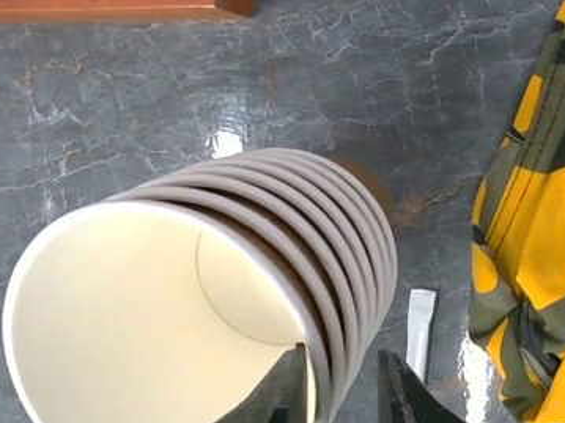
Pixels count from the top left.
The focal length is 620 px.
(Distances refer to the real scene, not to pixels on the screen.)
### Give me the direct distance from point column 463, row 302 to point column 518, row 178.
7.2 cm

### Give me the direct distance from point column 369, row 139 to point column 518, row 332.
12.1 cm

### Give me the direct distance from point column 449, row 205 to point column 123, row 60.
18.6 cm

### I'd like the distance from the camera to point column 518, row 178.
28.4 cm

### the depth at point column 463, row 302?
31.3 cm

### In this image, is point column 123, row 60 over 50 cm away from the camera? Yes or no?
no

